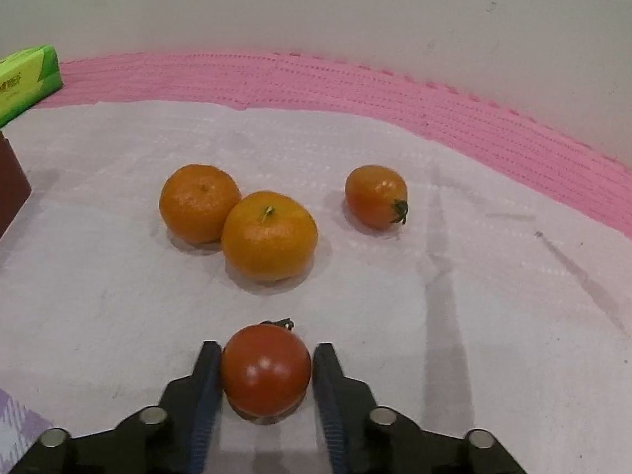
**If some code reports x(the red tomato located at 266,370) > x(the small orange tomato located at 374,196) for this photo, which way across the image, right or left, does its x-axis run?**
left

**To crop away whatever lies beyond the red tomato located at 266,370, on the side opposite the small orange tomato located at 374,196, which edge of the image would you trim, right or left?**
left

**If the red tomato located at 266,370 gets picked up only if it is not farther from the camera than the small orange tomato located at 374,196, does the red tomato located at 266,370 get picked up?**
yes

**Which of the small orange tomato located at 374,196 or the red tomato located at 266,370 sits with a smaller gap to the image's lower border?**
the red tomato

